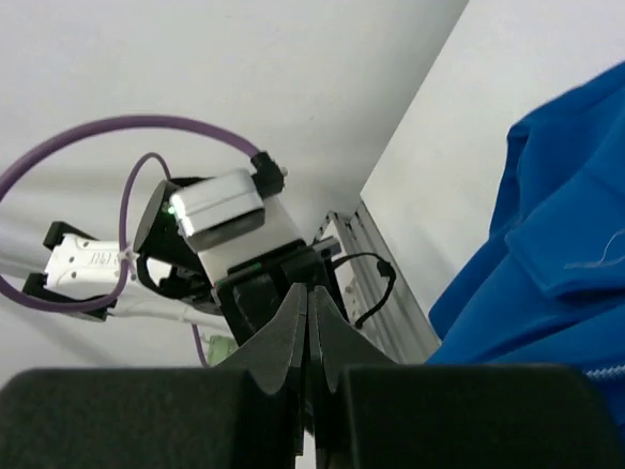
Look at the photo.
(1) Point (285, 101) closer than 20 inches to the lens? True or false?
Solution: False.
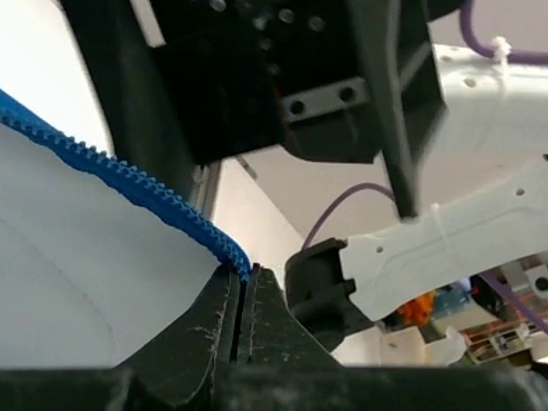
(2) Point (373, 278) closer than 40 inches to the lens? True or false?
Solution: True.
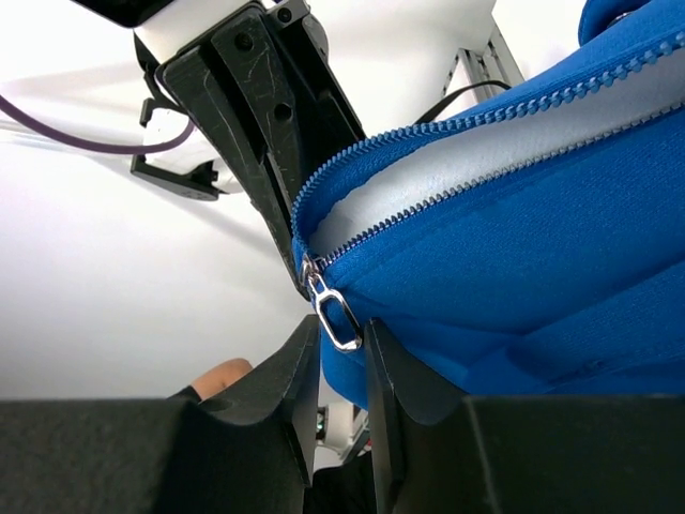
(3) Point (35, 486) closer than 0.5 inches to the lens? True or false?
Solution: False.
